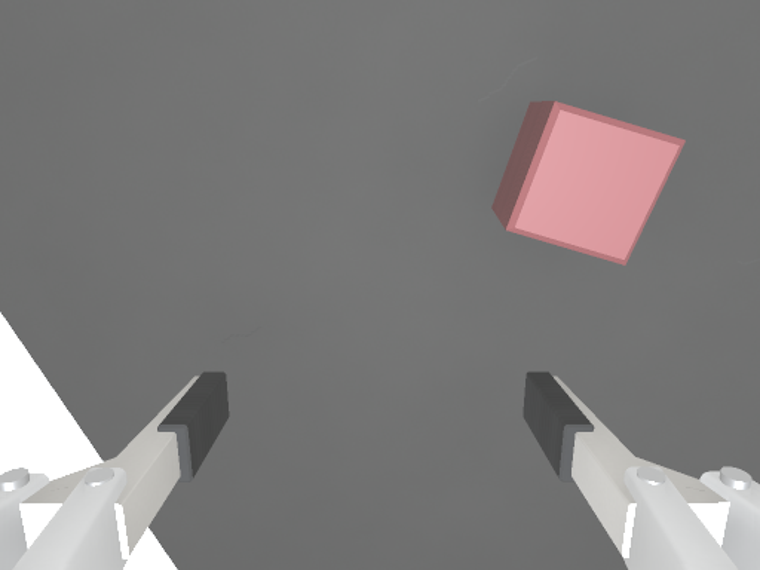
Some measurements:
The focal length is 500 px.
end effector to the spot at pixel [46, 116] axial	26 millimeters.
end effector to the spot at pixel [739, 310] axial	14 millimeters.
end effector to the spot at pixel [371, 325] axial	25 millimeters.
